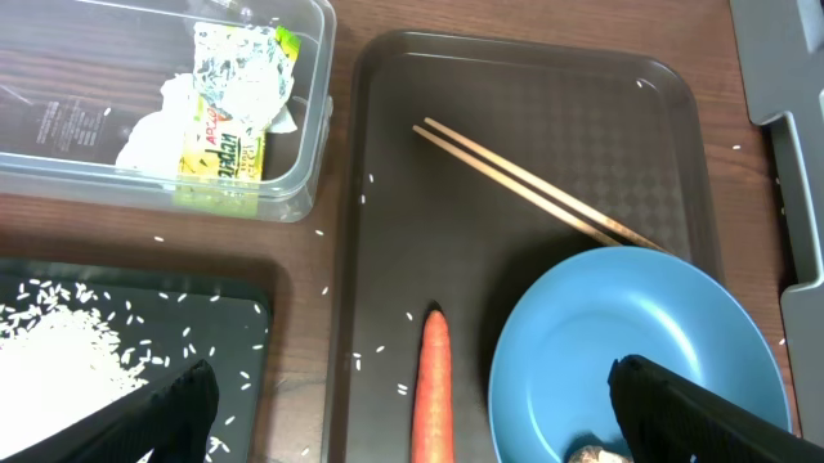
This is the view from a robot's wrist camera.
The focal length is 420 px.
[request] hmm, the plate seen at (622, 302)... left of my hand or right? Reply in plain English.
[reply] right
[request] How far does the arm still need to advance before the fingertips are even with the plate? Reply in plain English.
[reply] That'd be 187 millimetres.
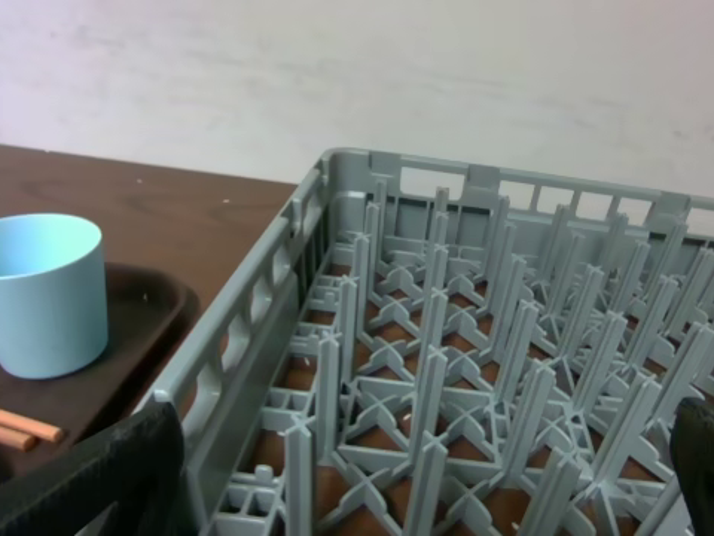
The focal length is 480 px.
[request] hmm, the light-blue cup... left of my hand or right? Reply in plain English.
[reply] left
[request] How far does the arm still need to advance before the fingertips are even with the light-blue cup? Reply in plain English.
[reply] That'd be 204 millimetres.
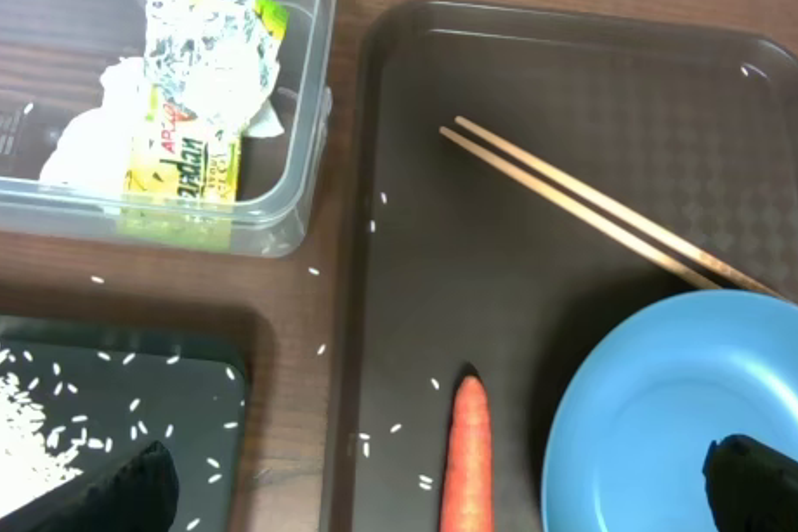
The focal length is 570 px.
[request] hmm, the plate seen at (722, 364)... left of my hand or right? Reply in plain English.
[reply] right
[request] How far does the arm still need to advance before the fingertips are even with the plate? Reply in plain English.
[reply] That'd be 188 millimetres.
